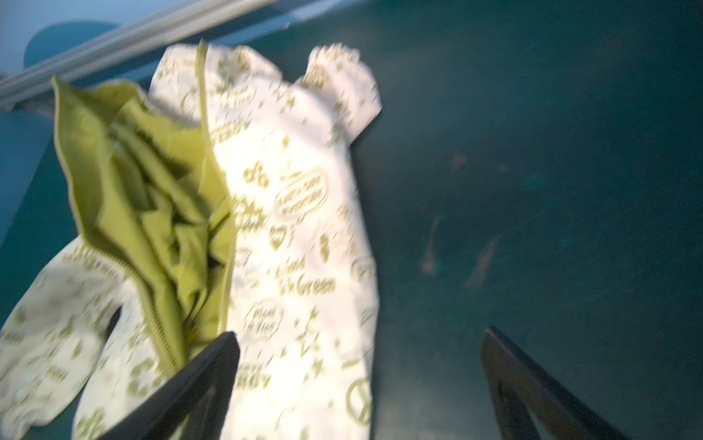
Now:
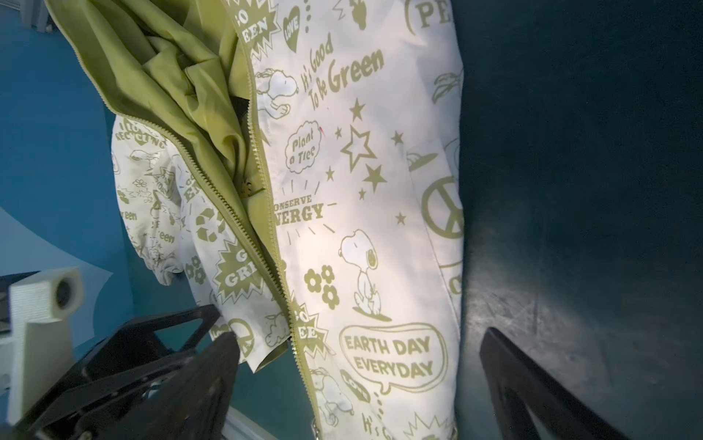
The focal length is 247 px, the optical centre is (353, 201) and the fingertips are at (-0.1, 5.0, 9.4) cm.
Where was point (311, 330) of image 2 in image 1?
out of view
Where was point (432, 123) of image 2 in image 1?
[359, 339]
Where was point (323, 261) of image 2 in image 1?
[259, 431]
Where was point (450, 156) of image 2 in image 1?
[367, 361]
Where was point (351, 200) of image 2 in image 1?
[297, 382]
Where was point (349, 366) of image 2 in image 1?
out of view
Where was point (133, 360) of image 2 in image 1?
out of view
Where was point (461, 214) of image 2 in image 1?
[371, 405]
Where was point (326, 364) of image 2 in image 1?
out of view
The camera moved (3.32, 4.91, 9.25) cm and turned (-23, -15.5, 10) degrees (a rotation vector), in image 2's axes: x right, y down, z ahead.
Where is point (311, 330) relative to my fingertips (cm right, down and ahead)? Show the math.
Match in image 1: out of view, so can't triangulate
Depth by eye ≈ 19.8 cm
Right of the camera ≈ -3.4 cm
Down from the camera ≈ 9.7 cm
Offset = (right, down, depth) − fingertips = (-3.4, 9.7, 19.8) − (-0.1, 5.0, 9.4) = (-3.3, 4.7, 10.4) cm
Would closing now pinch that exact spot? no
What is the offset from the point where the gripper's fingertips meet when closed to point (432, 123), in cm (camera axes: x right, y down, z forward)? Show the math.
Match in image 1: (359, 339)
Lens distortion: small, but non-square pixels can throw off triangulation
Depth by eye ≈ 12.6 cm
Right of the camera ≈ 4.1 cm
Down from the camera ≈ -3.7 cm
Offset = (right, down, depth) − fingertips = (4.1, -3.7, 12.6) − (-0.1, 5.0, 9.4) = (4.2, -8.7, 3.2) cm
Would closing now pinch that exact spot? no
